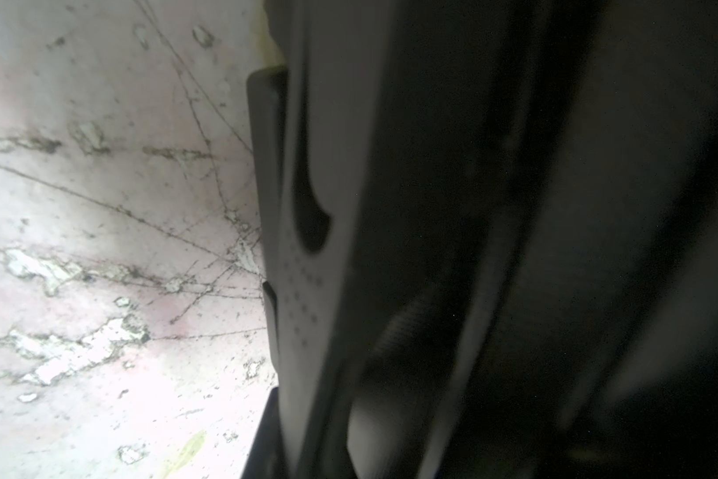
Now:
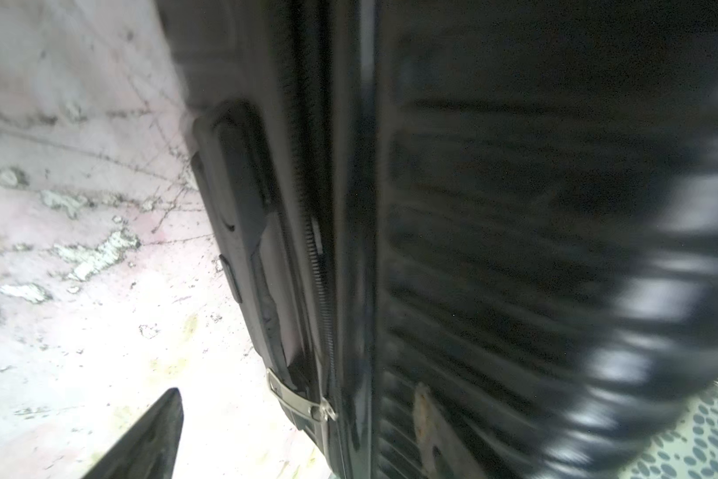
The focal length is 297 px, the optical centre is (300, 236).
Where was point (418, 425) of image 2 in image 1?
moved
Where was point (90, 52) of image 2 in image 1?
[139, 54]
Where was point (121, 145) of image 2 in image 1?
[155, 197]
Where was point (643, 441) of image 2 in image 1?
out of view
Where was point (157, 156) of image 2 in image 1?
[205, 219]
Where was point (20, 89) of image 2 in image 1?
[6, 89]
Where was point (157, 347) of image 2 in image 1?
[139, 474]
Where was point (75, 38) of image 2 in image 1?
[121, 27]
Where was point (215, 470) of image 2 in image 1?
out of view
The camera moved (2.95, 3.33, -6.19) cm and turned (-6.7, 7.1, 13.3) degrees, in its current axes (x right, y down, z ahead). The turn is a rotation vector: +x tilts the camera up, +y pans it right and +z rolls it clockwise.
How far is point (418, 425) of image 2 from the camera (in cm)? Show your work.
In image 1: it moved, so can't triangulate
Depth ≈ 9.5 cm
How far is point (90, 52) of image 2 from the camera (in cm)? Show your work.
In image 1: (139, 54)
Lens distortion: small, but non-square pixels can throw off triangulation
Depth ≈ 13.0 cm
